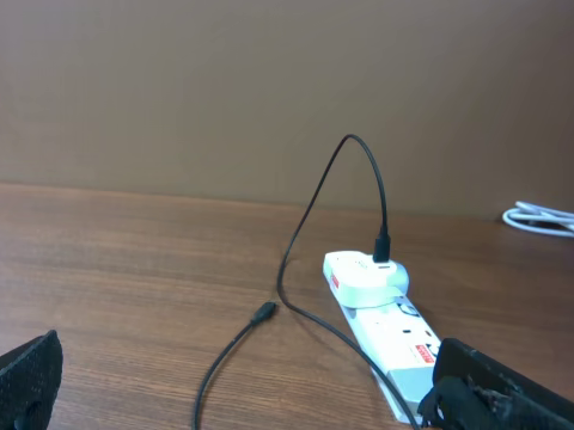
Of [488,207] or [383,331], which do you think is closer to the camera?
[383,331]

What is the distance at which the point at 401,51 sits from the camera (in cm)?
54.3

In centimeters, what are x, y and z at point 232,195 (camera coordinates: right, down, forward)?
(-9.2, -3.3, 64.3)

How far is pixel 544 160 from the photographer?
1.982 feet

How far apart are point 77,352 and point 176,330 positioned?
0.286ft

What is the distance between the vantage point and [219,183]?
63.4cm

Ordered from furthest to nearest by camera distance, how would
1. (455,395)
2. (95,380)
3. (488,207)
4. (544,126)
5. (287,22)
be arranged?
(488,207)
(544,126)
(287,22)
(95,380)
(455,395)

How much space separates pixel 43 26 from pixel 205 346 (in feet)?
1.727

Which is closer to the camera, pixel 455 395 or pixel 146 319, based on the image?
pixel 455 395

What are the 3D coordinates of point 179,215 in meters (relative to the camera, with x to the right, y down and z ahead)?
(-0.162, 0.001, 0.575)

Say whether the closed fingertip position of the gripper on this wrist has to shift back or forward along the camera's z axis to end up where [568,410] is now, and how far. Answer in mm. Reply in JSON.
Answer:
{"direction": "back", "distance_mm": 28}

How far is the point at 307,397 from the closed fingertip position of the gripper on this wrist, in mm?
238

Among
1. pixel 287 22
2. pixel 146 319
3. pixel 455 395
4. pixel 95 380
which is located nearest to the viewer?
pixel 455 395

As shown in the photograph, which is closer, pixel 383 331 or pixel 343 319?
pixel 383 331

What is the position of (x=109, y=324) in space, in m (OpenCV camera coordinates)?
(-0.170, 0.105, 0.355)

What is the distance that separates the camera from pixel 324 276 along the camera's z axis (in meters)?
0.459

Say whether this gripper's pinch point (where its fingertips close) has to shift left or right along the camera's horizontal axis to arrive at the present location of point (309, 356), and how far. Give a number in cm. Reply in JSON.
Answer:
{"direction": "right", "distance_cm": 2.8}

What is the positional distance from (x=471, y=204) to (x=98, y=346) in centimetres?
56.7

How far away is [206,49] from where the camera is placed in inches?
21.46

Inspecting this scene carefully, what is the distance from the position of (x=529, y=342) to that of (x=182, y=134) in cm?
51.1

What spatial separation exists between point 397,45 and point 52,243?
530 mm

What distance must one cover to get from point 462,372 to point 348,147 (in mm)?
536

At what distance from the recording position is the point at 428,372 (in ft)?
1.003

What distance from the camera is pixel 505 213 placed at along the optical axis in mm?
628

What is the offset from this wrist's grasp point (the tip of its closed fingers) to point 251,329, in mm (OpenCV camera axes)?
(-24, 74, 273)

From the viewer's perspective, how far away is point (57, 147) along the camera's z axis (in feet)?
2.020

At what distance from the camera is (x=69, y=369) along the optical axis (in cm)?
30.2
